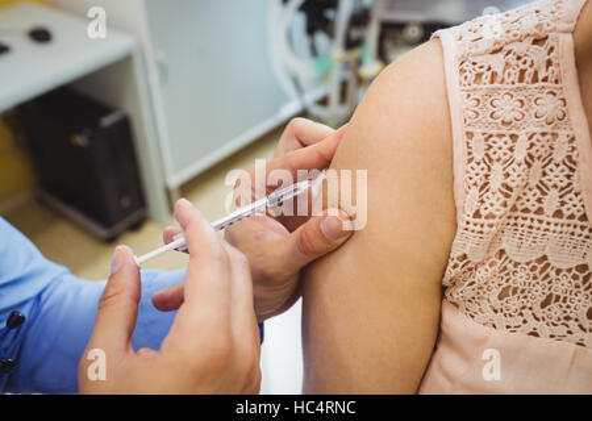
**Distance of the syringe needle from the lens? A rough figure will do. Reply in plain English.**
The syringe needle sits 37 cm from the camera.

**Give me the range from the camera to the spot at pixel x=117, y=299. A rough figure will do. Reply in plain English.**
The range from the camera to the spot at pixel x=117, y=299 is 34 cm.

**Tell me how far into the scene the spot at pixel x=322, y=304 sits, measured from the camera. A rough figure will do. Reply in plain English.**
The distance between the camera and the spot at pixel x=322, y=304 comes out to 37 cm.

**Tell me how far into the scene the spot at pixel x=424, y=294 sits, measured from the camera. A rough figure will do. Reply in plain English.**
The camera is separated from the spot at pixel x=424, y=294 by 35 cm.

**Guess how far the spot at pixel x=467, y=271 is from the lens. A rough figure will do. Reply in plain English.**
Relative to the camera, the spot at pixel x=467, y=271 sits at a depth of 34 cm.

